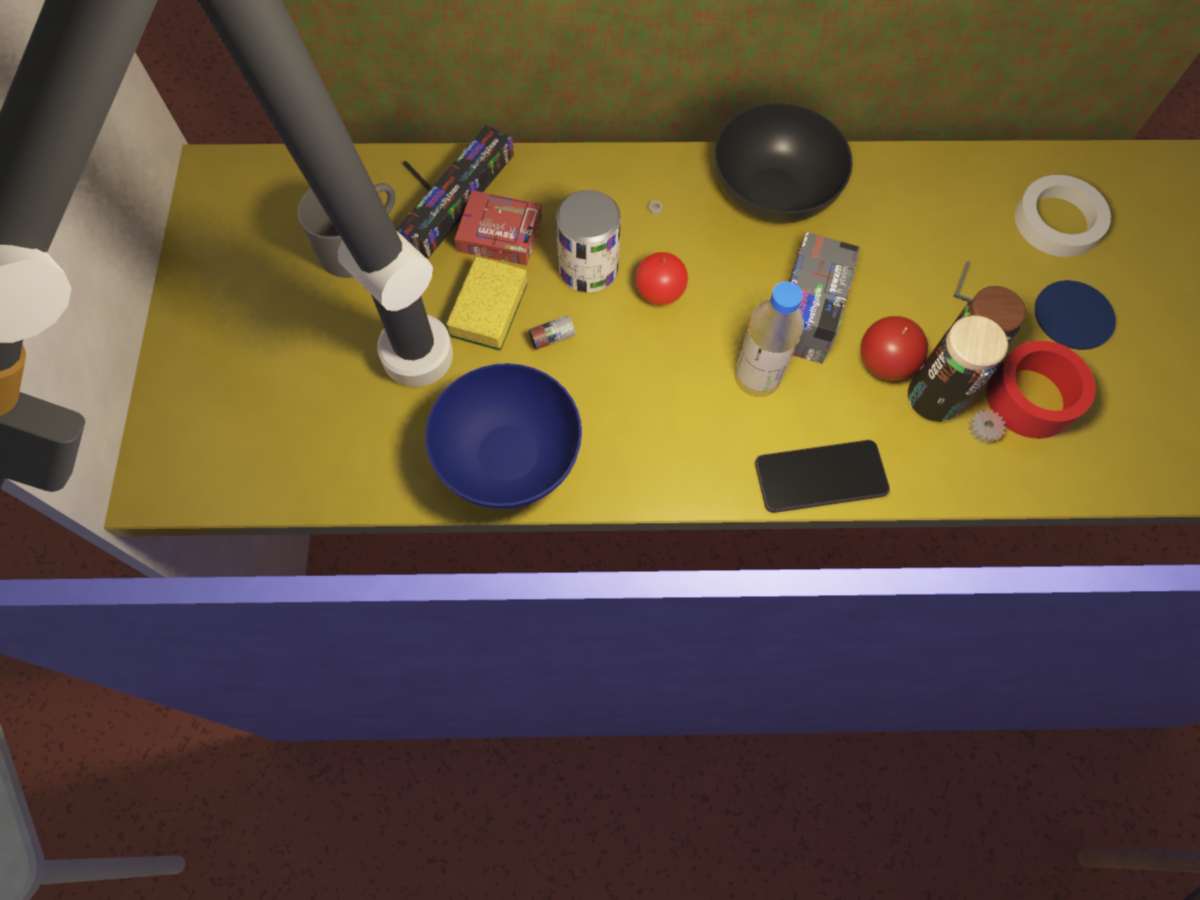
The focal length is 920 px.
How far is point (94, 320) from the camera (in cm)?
98.9
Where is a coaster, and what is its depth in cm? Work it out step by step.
Position in the image: (1075, 315)
Edges: (1046, 286), (1103, 343)
Size in the image = √((1103 − 1046)² + (343 − 286)²) = 81 px
Real size ≈ 9.6 cm
Distance from the camera = focal length × real size ÷ size in the image = 920 × 9.6 ÷ 81 = 109.0 cm
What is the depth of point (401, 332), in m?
0.991
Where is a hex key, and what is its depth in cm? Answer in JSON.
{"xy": [961, 282], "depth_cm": 113.4}
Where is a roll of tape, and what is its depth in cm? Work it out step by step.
Position in the image: (1051, 367)
Edges: (1004, 425), (1076, 353)
Size in the image = √((1076 − 1004)² + (425 − 353)²) = 102 px
Real size ≈ 11.5 cm
Distance from the camera = focal length × real size ÷ size in the image = 920 × 11.5 ÷ 102 = 103.7 cm
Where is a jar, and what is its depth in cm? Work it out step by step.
Position in the image: (957, 368)
Edges: (933, 350), (981, 386)
Size in the image = √((981 − 933)² + (386 − 350)²) = 60 px
Real size ≈ 6.2 cm
Distance from the camera = focal length × real size ÷ size in the image = 920 × 6.2 ÷ 60 = 95.1 cm
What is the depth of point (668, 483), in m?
1.031
